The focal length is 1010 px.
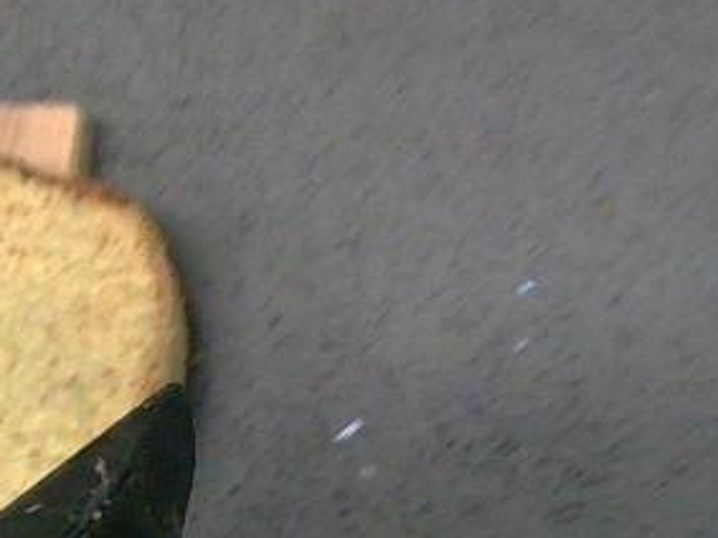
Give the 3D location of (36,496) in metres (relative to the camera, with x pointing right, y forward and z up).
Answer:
(-0.026, 0.088, -0.018)

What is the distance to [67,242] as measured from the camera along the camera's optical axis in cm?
26.2

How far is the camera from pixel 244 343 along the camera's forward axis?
0.940 ft

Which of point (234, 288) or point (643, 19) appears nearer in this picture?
point (234, 288)

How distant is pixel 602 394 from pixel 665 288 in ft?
0.129

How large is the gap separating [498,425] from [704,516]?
2.39 inches

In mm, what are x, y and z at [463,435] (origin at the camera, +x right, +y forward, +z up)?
(29, 276, -45)

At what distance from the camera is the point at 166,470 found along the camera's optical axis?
9.8 cm

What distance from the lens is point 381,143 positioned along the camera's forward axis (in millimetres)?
314

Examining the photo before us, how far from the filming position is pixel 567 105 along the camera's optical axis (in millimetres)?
320

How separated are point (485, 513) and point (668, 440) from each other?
5.5 centimetres

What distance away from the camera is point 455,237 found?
30.0 centimetres

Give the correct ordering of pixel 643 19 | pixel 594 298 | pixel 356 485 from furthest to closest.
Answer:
pixel 643 19 → pixel 594 298 → pixel 356 485

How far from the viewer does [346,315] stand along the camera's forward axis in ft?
0.951

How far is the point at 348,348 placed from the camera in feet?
0.938

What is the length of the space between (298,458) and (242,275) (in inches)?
2.16

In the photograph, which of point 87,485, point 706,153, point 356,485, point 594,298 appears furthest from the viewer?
point 706,153

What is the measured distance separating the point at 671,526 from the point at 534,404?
0.049 metres

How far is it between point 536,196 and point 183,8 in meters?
0.131

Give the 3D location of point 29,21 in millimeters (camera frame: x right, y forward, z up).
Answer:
(-104, 333, 79)

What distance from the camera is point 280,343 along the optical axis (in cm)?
28.6

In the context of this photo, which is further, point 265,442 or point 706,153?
point 706,153

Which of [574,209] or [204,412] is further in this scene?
[574,209]
